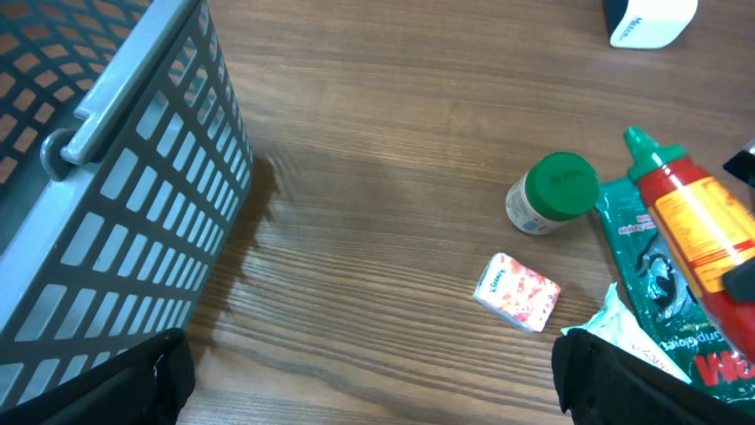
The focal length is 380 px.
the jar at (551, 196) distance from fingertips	33 cm.
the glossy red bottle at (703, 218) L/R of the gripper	Right.
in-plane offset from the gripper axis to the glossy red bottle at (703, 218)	Right 22 cm; down 4 cm.
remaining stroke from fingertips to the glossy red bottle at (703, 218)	16 cm.
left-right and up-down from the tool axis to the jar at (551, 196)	Right 17 cm; down 8 cm.
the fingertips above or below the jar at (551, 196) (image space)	Below.
